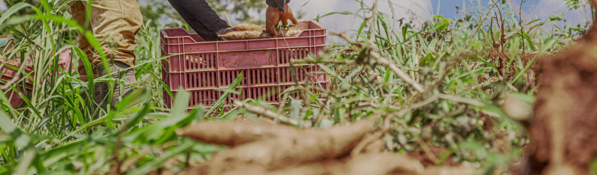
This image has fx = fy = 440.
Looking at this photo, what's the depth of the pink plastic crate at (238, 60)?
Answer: 1.52 metres
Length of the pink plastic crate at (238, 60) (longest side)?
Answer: 0.57 metres
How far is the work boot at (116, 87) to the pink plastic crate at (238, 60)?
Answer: 0.41 metres
